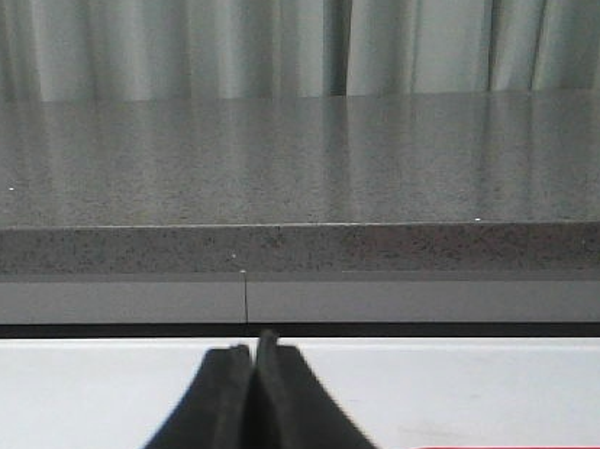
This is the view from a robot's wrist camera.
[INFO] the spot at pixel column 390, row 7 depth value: 43.5in
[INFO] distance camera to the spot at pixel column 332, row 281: 22.4in
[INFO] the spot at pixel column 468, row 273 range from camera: 21.7in
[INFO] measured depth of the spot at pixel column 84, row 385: 20.0in
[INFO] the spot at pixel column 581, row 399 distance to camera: 19.4in
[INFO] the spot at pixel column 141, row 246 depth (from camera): 21.7in
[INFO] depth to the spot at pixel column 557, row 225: 21.2in
